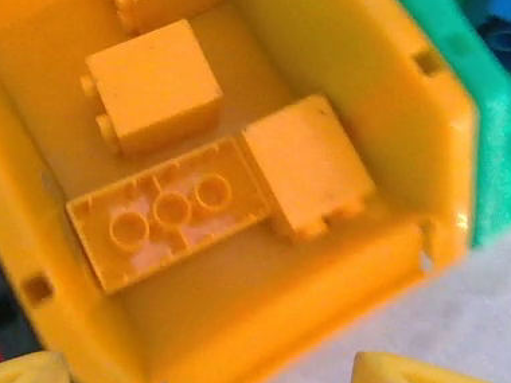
Someone sharing the camera's viewpoint is told to glance toward the yellow bin near (348, 59). With 12 o'clock straight ahead, should they glance nearer 9 o'clock or 3 o'clock?
3 o'clock
Starting at the middle of the photo, does the path to the yellow bin near (348, 59) head towards or away from the left border?
away from
